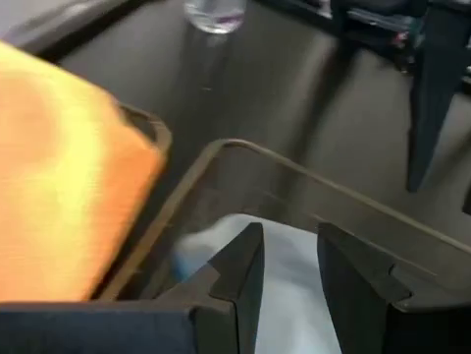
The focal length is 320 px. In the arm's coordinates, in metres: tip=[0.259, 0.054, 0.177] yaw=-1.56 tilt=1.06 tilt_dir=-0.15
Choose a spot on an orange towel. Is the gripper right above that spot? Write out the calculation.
Orange towel: at (54, 167)
Where the gripper would land: (212, 350)
Gap right in the picture ≈ -0.085 m
Gap up in the picture ≈ 0.020 m
Picture right, in the arm's axes = (cos(yaw), sin(yaw)) = (cos(-1.56), sin(-1.56)) = (0.011, -1.000)
Picture up, in the arm's axes = (-sin(yaw), cos(yaw)) = (1.000, 0.011)
Move = gap right · picture right + gap up · picture up = -0.085 · (0.011, -1.000) + 0.020 · (1.000, 0.011) = (0.019, 0.085) m
Target = tip + move = (0.259, 0.054) + (0.019, 0.085) = (0.278, 0.139) m
Length of the move = √(0.019² + 0.085²) = 0.087 m
Lined up (within 0.02 m)? 0.087 ≥ 0.02, so no
